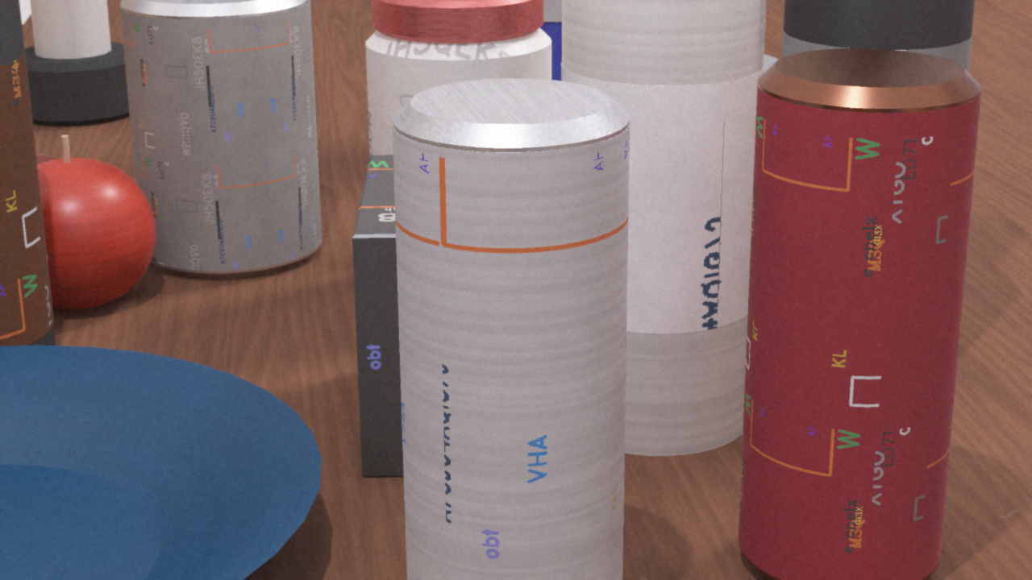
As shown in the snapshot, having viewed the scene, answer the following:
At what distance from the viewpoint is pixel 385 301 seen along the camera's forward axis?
48.0 centimetres

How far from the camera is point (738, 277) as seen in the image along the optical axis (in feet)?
1.65

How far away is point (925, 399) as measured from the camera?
1.345 feet

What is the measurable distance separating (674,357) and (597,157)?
0.501ft

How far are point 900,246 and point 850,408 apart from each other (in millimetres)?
42

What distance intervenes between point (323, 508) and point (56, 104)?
48.9 centimetres

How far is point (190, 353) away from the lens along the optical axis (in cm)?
59.4

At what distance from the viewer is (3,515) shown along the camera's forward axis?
46.9 centimetres

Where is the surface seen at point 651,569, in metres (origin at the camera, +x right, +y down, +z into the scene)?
(0.036, 0.074, 0.445)

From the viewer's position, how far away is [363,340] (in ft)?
1.59

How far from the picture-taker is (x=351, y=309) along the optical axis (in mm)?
635

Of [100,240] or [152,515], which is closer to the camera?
[152,515]

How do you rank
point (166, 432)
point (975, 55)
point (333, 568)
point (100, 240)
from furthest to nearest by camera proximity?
point (975, 55) > point (100, 240) > point (166, 432) > point (333, 568)

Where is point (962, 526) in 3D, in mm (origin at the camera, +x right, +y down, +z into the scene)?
(124, 66, 467)

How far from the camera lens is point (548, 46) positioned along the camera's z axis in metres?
0.62

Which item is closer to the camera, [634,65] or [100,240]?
[634,65]

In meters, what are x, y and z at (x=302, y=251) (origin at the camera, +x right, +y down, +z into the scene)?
(-0.086, -0.016, 0.679)

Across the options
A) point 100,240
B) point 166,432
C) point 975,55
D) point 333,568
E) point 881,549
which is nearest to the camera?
point 881,549

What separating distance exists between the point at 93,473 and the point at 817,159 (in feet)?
0.77

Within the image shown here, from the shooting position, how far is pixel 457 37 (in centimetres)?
59.3

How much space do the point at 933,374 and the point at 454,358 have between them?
0.399ft

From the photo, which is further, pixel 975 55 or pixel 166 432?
pixel 975 55

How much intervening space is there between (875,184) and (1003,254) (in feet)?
1.07
